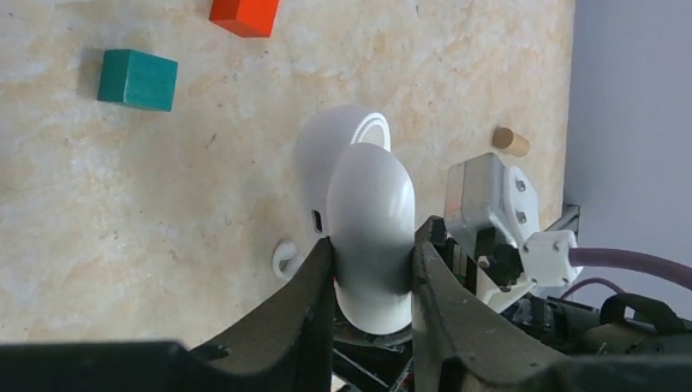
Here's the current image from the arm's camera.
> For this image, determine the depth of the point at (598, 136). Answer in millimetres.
757
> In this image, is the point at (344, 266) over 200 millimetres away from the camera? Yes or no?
No.
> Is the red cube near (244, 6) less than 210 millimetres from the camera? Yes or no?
No.
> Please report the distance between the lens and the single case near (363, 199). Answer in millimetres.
127
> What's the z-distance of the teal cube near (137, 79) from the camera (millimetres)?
245
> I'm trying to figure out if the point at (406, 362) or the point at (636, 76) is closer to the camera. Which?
point at (406, 362)
